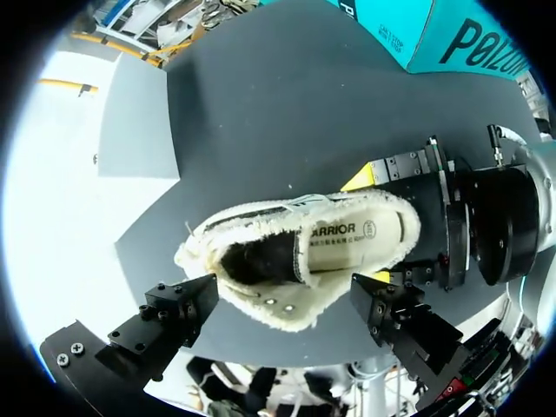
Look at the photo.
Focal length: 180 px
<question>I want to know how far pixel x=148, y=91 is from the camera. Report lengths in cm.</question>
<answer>Roughly 20.7 cm from the viewpoint.</answer>
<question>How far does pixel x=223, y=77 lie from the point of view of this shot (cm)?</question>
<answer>22.0 cm, roughly.</answer>
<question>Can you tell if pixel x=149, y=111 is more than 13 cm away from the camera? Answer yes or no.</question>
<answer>yes</answer>
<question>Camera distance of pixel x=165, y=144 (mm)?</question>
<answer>Maybe 237 mm.</answer>
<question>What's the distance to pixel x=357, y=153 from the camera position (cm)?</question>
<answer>I'd say 18.0 cm.</answer>
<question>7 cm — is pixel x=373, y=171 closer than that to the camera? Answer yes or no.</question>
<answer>no</answer>
